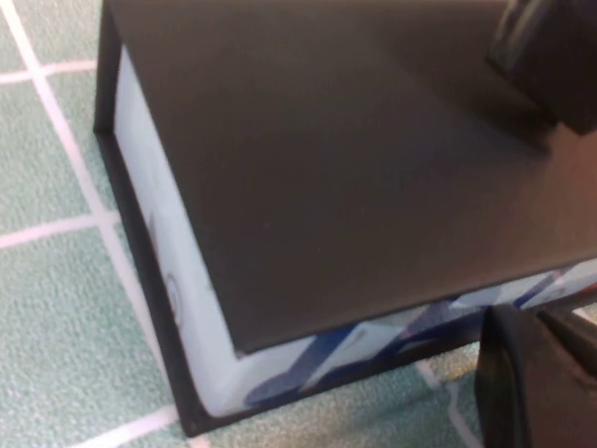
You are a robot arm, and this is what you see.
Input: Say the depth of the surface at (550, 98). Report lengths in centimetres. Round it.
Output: 11
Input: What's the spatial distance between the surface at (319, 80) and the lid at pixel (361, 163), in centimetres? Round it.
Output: 2
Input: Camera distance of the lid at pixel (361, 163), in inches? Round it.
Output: 4
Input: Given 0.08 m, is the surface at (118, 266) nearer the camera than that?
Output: No
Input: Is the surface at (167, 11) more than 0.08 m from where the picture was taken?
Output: Yes
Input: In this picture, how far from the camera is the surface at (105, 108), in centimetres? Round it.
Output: 12
